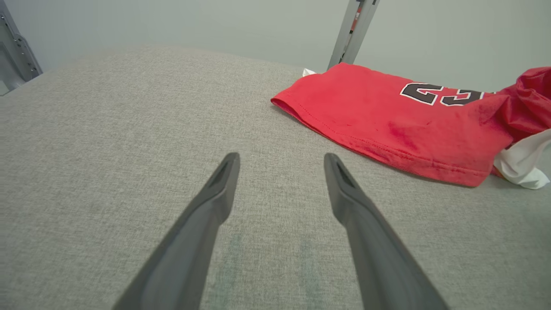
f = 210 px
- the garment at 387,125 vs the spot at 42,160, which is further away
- The garment at 387,125
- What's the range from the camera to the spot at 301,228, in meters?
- 0.156 m
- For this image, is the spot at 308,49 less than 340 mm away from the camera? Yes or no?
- No
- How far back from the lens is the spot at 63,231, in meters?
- 0.129 m
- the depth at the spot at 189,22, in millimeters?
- 591 mm
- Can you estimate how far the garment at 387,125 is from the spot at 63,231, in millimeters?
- 298 mm
